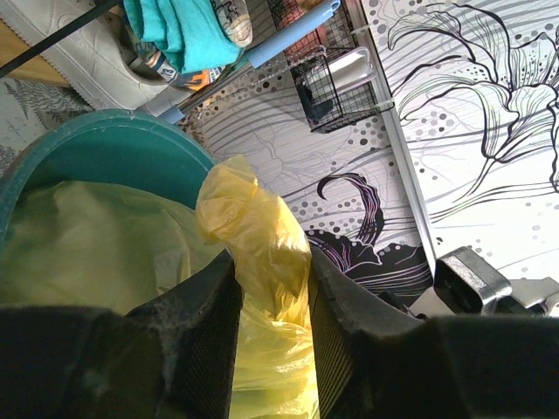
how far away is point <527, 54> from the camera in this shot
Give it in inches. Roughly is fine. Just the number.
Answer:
25
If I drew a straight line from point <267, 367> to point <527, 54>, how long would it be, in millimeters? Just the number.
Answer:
776
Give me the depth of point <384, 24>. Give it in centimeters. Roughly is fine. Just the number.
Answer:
70
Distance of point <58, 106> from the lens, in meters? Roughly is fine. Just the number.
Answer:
0.51
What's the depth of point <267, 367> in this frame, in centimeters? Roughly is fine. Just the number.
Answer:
15
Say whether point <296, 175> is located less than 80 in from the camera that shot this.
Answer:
yes
